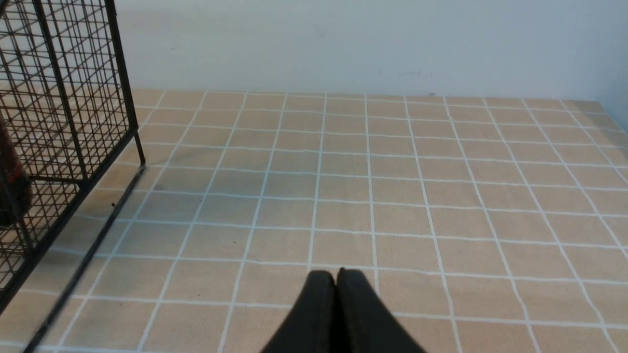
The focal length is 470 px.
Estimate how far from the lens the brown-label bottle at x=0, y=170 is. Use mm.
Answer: 264 millimetres
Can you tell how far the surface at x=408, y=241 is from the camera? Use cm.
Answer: 38 centimetres
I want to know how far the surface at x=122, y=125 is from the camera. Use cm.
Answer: 45 centimetres
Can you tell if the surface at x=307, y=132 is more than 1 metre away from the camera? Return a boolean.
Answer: false
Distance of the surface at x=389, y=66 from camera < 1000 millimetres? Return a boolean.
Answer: true
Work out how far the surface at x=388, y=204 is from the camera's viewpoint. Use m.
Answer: 0.42 metres
